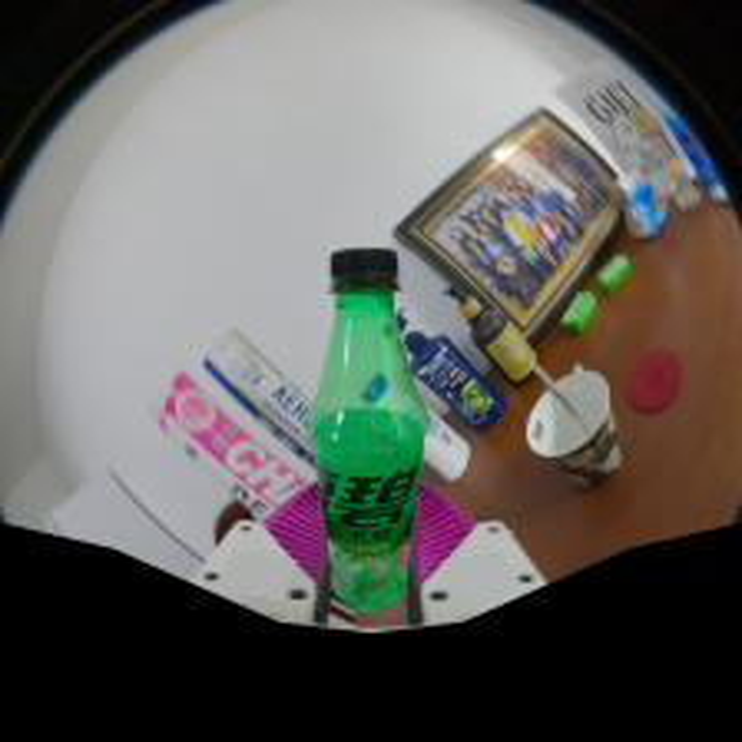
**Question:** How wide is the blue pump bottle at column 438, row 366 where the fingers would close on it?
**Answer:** 7.3 centimetres

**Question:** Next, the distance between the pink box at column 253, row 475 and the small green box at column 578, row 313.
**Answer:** 53.9 centimetres

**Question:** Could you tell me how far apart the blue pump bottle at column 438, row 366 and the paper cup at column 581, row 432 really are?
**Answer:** 23.9 centimetres

